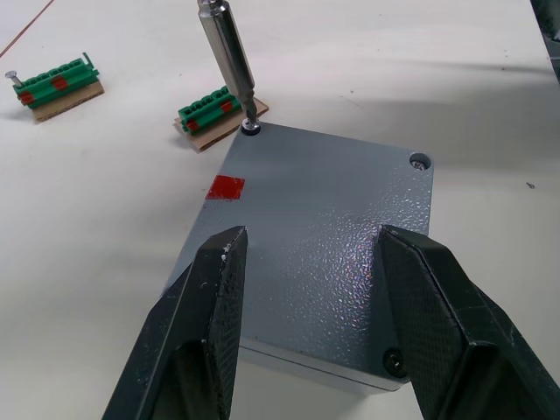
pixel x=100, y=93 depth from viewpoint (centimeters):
23.0
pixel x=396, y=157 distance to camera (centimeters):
12.0
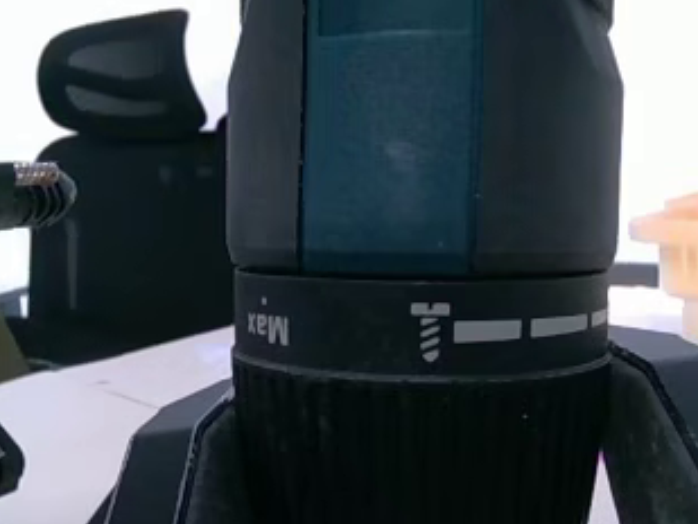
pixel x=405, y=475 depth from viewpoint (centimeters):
7.7
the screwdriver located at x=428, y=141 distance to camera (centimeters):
7.3
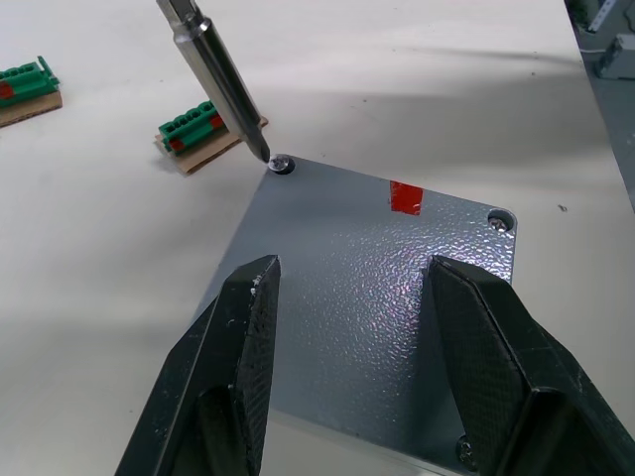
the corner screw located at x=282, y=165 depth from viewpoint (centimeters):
12.0
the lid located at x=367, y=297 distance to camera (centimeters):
9.7
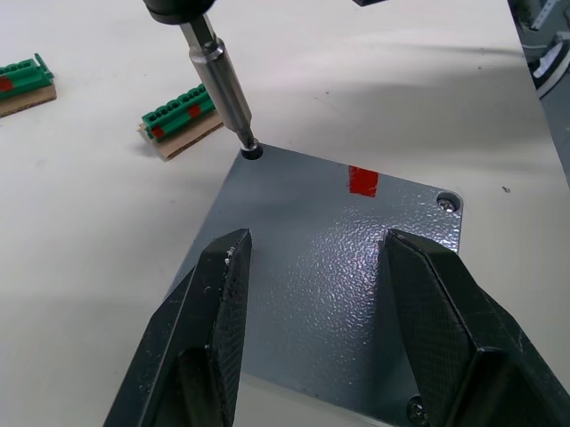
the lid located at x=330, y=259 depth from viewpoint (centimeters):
9.7
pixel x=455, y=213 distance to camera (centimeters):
11.0
